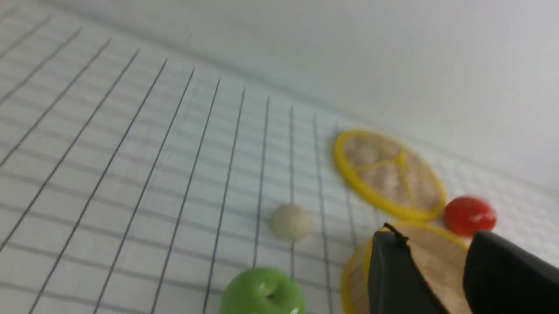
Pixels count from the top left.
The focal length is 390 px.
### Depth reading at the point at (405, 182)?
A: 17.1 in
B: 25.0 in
B

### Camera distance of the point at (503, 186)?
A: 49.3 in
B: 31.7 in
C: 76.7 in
B

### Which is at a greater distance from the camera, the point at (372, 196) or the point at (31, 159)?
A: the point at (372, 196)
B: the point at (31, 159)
A

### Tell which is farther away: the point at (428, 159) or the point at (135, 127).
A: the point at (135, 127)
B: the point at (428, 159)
B

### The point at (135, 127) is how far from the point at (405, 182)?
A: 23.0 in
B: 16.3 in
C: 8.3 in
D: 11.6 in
B

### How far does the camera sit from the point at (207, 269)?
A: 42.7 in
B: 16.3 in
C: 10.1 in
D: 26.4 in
B

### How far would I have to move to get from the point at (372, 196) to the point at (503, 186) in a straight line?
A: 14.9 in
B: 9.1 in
A

